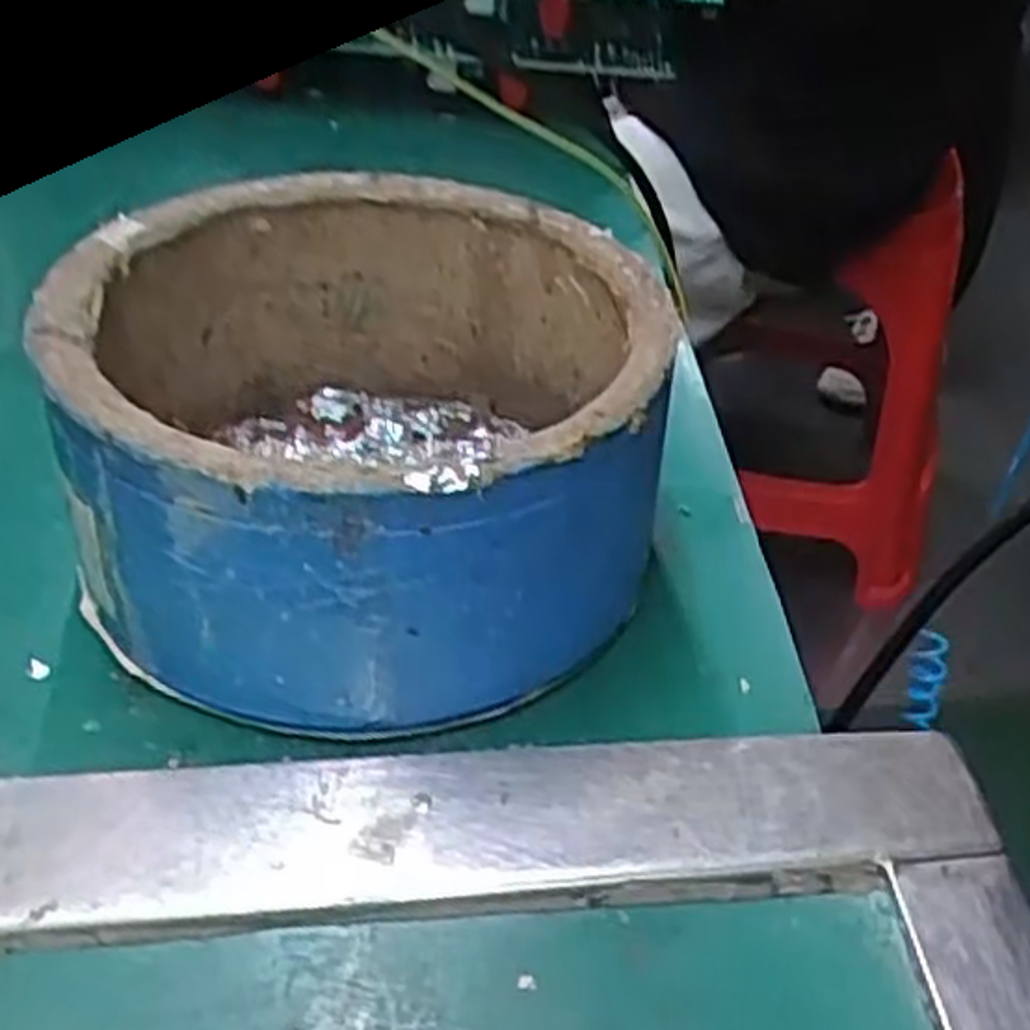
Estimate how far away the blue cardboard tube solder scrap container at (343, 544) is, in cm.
26.5
